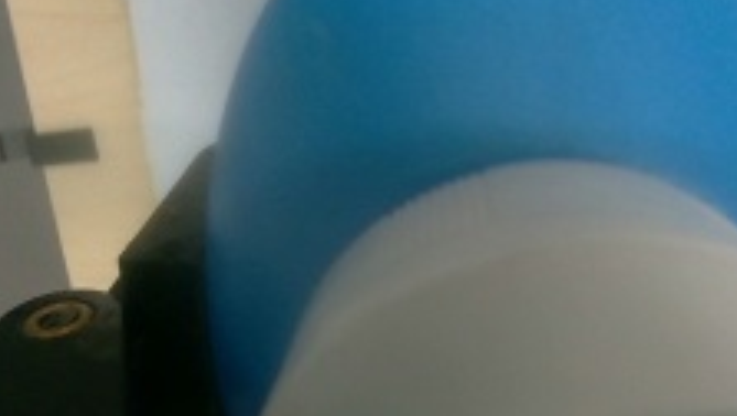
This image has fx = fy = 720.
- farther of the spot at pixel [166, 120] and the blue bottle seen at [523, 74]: The spot at pixel [166, 120].
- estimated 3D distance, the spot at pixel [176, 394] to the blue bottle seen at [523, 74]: 6.2 cm.
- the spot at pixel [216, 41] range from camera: 41.7 cm.
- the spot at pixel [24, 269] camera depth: 126.9 cm.
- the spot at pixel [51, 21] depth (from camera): 43.5 cm.
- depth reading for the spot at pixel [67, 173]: 46.8 cm.
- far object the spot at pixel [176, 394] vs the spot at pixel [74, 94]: The spot at pixel [74, 94].
